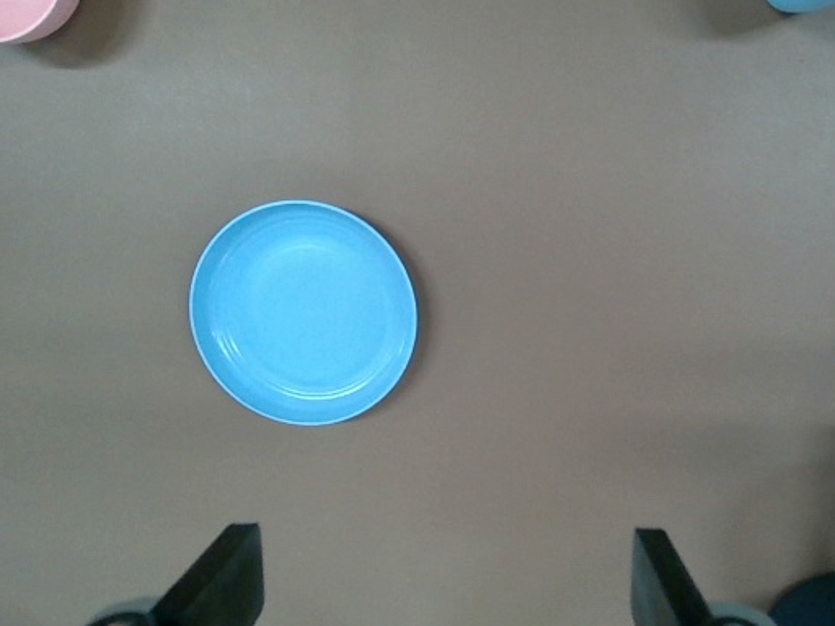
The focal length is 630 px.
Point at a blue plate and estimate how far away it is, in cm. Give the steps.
Location: (304, 312)
Endpoints: (189, 313), (416, 313)
Size in pixels = 416 − 189 = 227 px
Real size ≈ 19.8 cm
Distance from the camera = focal length × real size ÷ size in pixels = 630 × 19.8 ÷ 227 = 55.0 cm
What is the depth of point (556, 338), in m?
0.568
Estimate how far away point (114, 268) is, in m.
0.562
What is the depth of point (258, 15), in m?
0.520
